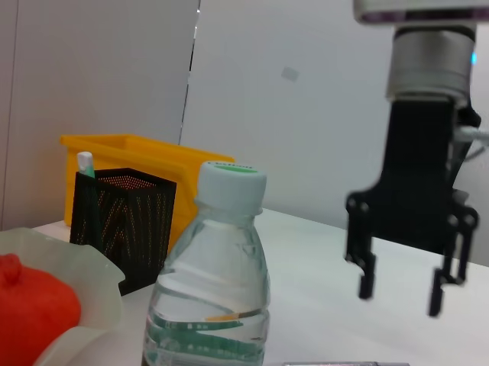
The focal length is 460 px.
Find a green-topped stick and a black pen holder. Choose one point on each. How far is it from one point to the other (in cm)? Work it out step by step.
Green-topped stick: at (86, 162), depth ≈ 45.1 cm
Black pen holder: at (123, 221), depth ≈ 43.1 cm
Gap in the image plane ≈ 6.9 cm
Depth gap = 45.1 - 43.1 = 2.0 cm
Straight-line distance = √(gap in the image plane² + depth gap²) = √(6.9² + 2.0²) = 7.2 cm
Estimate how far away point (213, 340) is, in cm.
20.3
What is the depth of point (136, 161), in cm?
54.9
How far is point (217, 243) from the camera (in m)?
0.21
